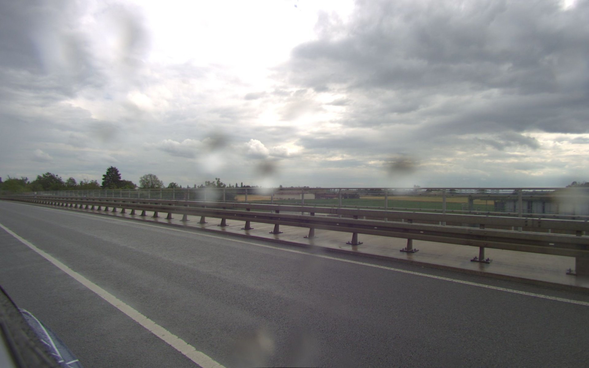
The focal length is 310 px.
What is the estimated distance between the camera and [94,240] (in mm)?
8714

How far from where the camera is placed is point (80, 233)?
33.1ft

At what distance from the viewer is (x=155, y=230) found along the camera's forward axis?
1043cm

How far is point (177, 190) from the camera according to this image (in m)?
19.5

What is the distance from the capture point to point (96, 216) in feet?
57.9

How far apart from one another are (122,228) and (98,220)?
3641 mm

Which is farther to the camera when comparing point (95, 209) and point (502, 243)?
point (95, 209)

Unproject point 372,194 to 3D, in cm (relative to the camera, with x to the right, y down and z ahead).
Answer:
(286, 40, 1059)

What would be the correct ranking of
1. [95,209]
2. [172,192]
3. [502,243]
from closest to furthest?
1. [502,243]
2. [172,192]
3. [95,209]

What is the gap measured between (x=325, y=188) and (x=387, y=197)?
2.53 meters

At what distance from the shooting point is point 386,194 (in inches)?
403

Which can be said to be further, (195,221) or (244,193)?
(244,193)

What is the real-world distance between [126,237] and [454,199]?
9.75 metres

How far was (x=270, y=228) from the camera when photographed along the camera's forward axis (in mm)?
10261

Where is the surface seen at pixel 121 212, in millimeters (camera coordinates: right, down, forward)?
(-9326, 1591, 16998)

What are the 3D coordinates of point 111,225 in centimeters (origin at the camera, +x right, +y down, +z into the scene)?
(-756, 174, 1293)

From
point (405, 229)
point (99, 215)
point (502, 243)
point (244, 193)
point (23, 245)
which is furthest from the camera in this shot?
point (99, 215)

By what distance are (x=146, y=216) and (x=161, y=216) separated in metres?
0.81

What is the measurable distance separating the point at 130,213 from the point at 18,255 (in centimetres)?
1002

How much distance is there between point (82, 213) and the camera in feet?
61.2

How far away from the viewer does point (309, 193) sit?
1237cm

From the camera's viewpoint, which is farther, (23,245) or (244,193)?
(244,193)

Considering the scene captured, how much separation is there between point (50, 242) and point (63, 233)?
5.82 ft
